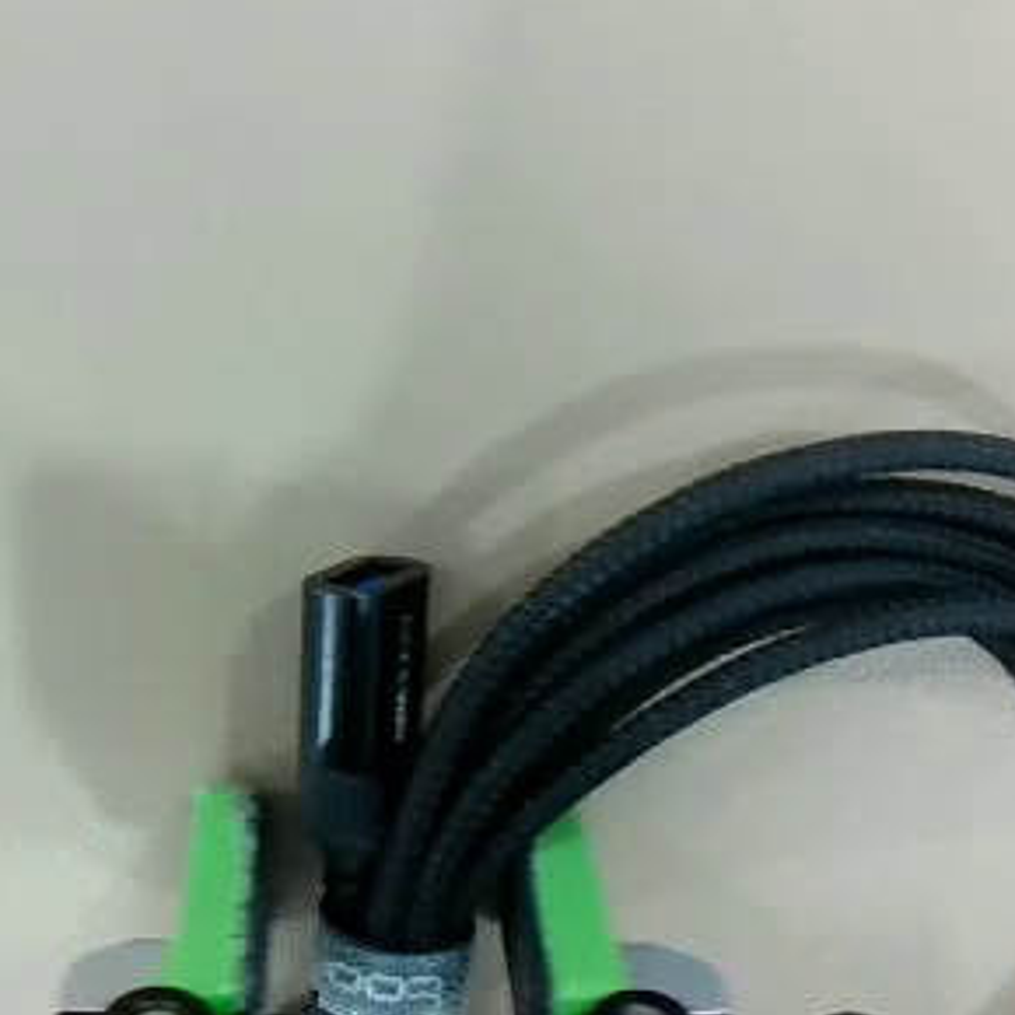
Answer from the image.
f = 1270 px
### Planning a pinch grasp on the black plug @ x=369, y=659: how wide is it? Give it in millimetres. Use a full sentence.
For the black plug @ x=369, y=659, the width is 13 mm.

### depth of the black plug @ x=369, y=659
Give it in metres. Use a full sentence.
From the viewpoint of this photo, the black plug @ x=369, y=659 is 0.135 m away.

